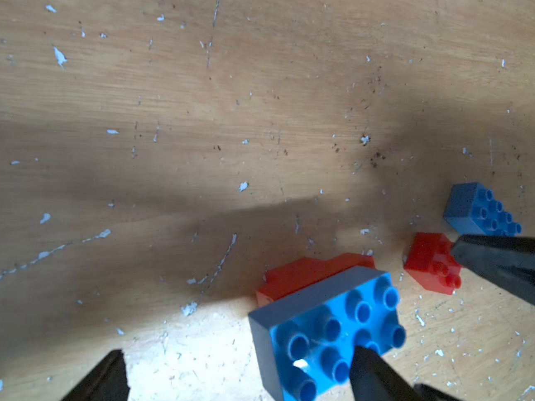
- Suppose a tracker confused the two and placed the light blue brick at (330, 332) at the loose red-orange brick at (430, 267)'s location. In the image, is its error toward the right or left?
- Right
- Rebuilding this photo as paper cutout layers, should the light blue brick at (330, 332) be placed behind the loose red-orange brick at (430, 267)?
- No
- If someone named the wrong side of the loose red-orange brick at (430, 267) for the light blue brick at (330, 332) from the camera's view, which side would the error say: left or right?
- Right
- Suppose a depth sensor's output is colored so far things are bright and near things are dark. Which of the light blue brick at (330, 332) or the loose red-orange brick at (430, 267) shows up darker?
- The light blue brick
